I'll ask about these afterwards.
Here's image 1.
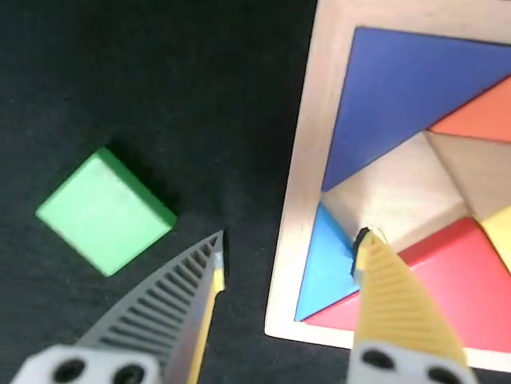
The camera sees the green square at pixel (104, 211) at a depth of 12.5 cm.
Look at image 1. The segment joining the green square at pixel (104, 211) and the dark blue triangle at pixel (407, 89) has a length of 10.3 cm.
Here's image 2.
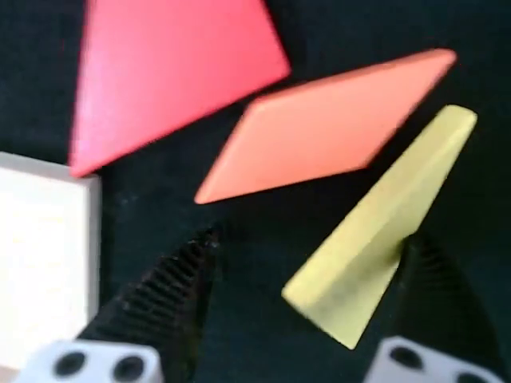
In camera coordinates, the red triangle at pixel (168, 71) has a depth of 9.0 cm.
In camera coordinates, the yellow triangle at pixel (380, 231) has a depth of 9.5 cm.
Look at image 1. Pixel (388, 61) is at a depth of 10.1 cm.
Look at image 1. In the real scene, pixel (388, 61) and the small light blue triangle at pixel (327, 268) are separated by 7.0 cm, point to point.
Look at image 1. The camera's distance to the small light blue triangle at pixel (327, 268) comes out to 12.9 cm.
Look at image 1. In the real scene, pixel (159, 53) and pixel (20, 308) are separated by 13.1 cm, point to point.
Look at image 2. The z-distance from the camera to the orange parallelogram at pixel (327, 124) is 9.5 cm.
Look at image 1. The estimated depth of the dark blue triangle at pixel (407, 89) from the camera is 10.3 cm.
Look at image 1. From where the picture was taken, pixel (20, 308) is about 16.3 cm away.
